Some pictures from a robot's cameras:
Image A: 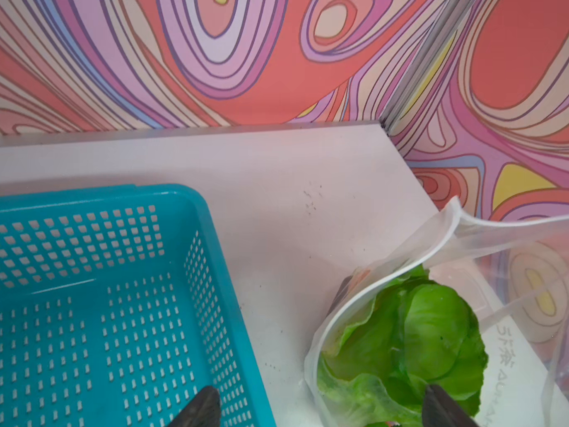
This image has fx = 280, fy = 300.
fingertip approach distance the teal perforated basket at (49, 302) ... 18.6 cm.
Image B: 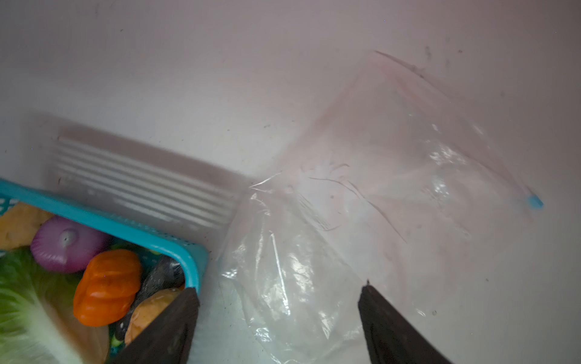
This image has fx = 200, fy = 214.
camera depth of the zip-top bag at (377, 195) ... 26.6 cm.
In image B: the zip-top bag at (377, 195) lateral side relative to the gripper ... Right.
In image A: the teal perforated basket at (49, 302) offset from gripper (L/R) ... Left: 29.3 cm.
